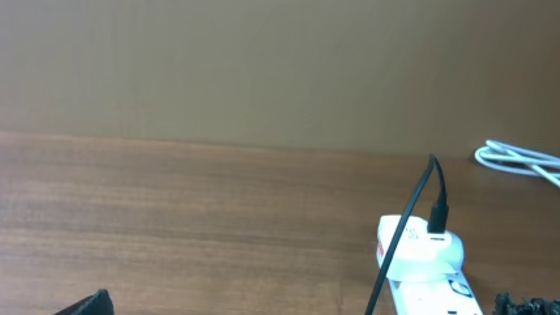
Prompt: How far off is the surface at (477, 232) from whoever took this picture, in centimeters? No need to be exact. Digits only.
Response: 46

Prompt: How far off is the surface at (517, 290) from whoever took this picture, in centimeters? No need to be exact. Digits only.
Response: 37

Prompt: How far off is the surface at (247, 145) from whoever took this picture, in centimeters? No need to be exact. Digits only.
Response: 64

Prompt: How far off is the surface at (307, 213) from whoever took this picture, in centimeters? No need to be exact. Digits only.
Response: 47

